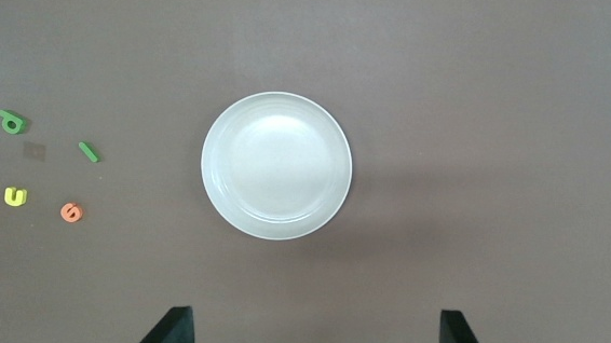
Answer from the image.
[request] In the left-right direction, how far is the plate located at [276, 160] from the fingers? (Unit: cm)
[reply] Left 8.2 cm.
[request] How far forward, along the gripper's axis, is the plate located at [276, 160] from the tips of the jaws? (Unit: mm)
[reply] 413 mm.
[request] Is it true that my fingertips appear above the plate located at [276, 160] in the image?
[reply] No.
